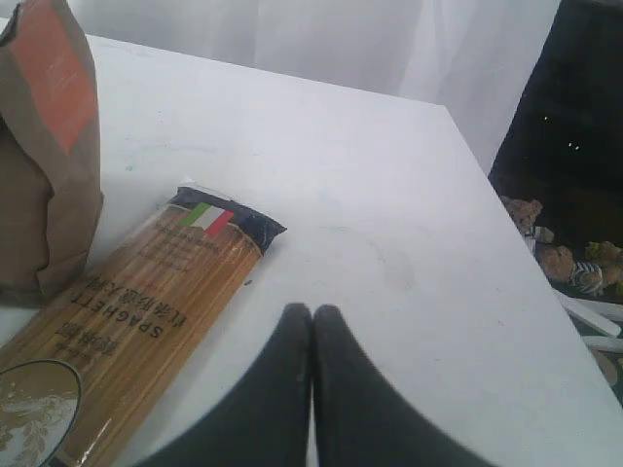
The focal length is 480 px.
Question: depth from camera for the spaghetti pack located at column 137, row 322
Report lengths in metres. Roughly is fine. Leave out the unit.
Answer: 0.27

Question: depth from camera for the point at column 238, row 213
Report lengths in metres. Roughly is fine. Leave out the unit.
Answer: 0.37

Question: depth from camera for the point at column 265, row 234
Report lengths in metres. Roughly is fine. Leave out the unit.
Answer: 0.37

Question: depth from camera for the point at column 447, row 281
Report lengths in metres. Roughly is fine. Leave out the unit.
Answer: 0.40

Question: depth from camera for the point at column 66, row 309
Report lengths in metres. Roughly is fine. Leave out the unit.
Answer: 0.27

